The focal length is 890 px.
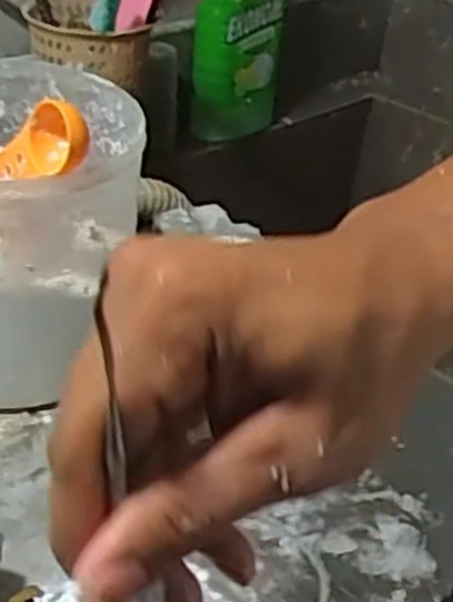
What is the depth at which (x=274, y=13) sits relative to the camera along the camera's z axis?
0.836 metres

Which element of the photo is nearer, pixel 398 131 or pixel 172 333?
pixel 172 333

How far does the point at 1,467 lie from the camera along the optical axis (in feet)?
1.590

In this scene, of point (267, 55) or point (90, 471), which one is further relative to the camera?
point (267, 55)

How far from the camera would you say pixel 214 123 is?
0.848m

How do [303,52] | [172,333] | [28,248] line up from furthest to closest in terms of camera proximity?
[303,52]
[28,248]
[172,333]

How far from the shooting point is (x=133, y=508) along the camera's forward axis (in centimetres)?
21.8

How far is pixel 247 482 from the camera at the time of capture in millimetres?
222

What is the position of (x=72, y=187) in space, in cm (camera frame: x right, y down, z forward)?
(-7.8, -5.6, 44.8)

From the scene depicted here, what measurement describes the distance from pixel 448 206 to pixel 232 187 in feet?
1.990

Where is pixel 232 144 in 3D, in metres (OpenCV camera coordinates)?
(0.005, -0.150, 0.870)

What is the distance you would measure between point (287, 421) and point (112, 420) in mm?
45

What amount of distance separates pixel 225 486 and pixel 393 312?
0.066 m

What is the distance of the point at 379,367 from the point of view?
235mm

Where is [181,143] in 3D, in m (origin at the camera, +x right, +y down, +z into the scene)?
(-0.042, -0.143, 0.824)

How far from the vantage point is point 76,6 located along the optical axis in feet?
2.355

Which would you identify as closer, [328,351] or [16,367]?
[328,351]

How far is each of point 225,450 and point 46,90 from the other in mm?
394

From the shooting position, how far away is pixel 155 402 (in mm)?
216

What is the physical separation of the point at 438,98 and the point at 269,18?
0.289m

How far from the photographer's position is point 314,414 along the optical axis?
0.225 meters

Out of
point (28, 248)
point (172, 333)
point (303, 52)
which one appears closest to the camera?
point (172, 333)

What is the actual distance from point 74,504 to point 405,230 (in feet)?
0.416
